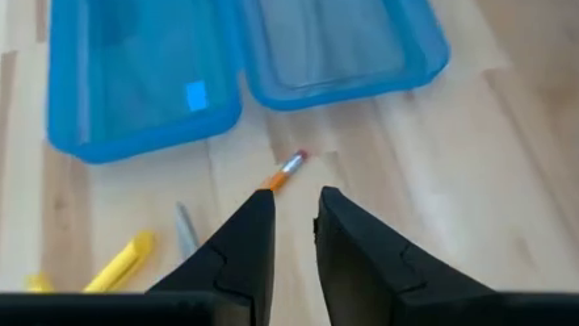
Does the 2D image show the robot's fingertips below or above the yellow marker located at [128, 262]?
above
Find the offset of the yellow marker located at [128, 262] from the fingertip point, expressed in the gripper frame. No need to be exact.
9 centimetres left; 12 centimetres down; 13 centimetres forward
